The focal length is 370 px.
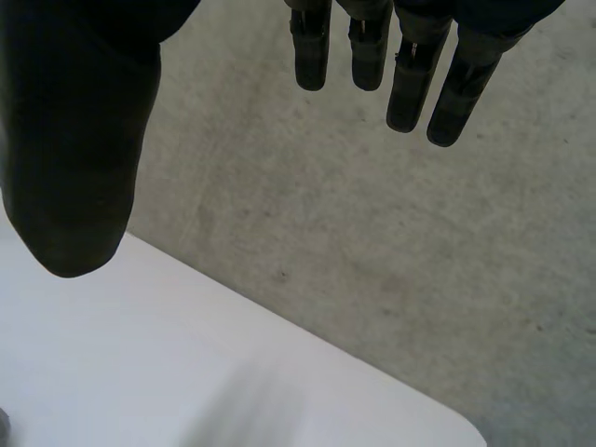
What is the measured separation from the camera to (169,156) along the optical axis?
2.308 feet

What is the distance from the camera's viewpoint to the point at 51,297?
481mm

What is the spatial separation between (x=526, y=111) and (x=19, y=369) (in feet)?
2.453

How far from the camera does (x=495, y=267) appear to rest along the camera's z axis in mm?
614

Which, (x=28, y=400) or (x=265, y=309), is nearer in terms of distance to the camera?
(x=28, y=400)

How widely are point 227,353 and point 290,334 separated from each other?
15.1 centimetres

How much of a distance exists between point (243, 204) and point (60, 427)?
434 mm

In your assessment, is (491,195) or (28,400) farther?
(491,195)

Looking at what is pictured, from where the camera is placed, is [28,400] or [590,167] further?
[590,167]

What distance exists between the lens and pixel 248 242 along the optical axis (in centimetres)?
69.9

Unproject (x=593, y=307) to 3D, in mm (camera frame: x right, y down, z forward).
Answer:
(487, 142, 592)

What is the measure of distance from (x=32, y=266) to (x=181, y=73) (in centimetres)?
40.6

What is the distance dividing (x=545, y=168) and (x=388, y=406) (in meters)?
0.459

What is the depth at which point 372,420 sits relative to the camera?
556 mm

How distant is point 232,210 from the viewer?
0.695 m

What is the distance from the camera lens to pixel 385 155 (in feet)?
2.043

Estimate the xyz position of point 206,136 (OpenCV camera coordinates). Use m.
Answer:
(-0.164, -0.156, 0.682)

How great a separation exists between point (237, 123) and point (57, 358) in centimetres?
45.1

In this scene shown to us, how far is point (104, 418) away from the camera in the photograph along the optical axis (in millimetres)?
363

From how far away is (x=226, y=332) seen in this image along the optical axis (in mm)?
583

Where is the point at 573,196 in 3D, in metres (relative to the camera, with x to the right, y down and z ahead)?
(0.440, -0.037, 0.574)
